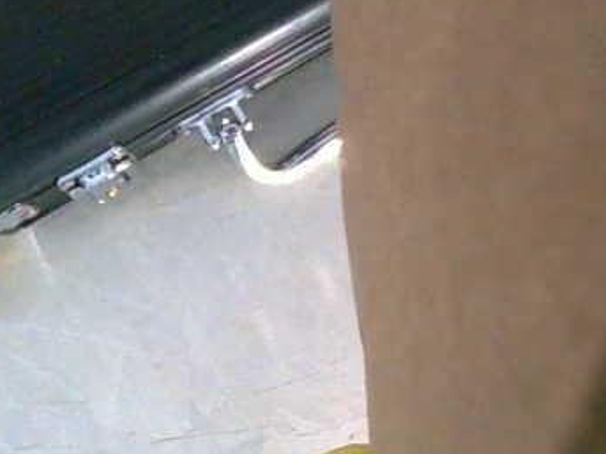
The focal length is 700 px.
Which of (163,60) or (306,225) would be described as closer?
(163,60)

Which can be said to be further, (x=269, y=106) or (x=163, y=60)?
(x=269, y=106)

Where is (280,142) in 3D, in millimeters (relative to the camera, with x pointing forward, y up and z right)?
(309, 37, -9)

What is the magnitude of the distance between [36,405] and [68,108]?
12.8cm

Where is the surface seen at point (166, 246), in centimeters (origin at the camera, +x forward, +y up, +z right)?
(30.5, -0.8, -5.7)

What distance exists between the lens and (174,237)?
1.002 ft

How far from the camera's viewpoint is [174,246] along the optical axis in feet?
1.001

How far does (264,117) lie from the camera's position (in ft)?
1.017

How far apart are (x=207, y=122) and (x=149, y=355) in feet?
0.331

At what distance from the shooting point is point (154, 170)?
30.8 centimetres

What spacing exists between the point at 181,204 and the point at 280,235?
0.145 feet

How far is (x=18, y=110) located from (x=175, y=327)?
108 mm

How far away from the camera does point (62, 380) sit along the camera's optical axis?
0.981 ft

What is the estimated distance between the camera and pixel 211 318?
303mm

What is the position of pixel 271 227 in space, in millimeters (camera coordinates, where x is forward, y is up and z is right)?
(307, 0, -13)

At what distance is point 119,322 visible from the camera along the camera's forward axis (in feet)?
0.989

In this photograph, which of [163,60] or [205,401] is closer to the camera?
[163,60]

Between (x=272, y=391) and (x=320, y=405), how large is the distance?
21 mm

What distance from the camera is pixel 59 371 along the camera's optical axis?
0.982 feet

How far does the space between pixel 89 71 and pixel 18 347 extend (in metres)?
0.124

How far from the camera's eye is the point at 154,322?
0.302 meters
